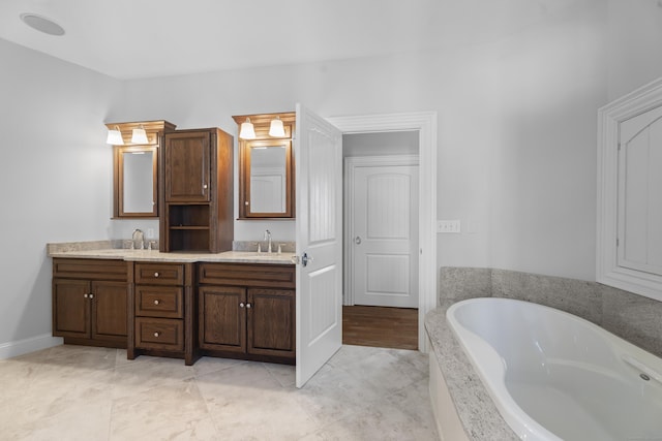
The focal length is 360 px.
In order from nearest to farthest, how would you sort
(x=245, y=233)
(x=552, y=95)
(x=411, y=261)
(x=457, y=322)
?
(x=457, y=322) < (x=552, y=95) < (x=245, y=233) < (x=411, y=261)

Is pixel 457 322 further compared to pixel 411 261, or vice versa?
pixel 411 261

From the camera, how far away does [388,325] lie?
3.85 m

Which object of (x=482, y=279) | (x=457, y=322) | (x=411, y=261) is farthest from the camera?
(x=411, y=261)

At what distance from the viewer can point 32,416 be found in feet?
6.75

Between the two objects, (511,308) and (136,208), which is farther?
(136,208)

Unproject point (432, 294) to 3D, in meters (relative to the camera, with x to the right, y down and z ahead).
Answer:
(0.86, 0.63, 3.00)

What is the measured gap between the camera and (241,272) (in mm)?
2785

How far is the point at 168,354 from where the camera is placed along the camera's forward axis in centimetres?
293

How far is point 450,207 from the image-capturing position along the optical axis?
117 inches

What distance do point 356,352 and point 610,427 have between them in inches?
72.1

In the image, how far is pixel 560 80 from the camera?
241 cm

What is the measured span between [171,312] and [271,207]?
1203mm

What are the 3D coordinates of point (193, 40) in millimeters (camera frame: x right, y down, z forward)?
(-1106, -1452, 2881)

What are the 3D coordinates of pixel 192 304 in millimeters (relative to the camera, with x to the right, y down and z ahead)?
(-1086, 659, 2809)

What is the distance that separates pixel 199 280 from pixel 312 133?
57.9 inches

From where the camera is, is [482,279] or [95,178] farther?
[95,178]

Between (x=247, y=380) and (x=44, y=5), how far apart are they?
293 cm

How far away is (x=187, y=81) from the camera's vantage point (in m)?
3.53

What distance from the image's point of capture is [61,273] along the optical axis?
124 inches

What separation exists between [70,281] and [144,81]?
2069mm

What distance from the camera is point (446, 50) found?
2.98 metres

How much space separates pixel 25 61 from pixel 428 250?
3.76 metres
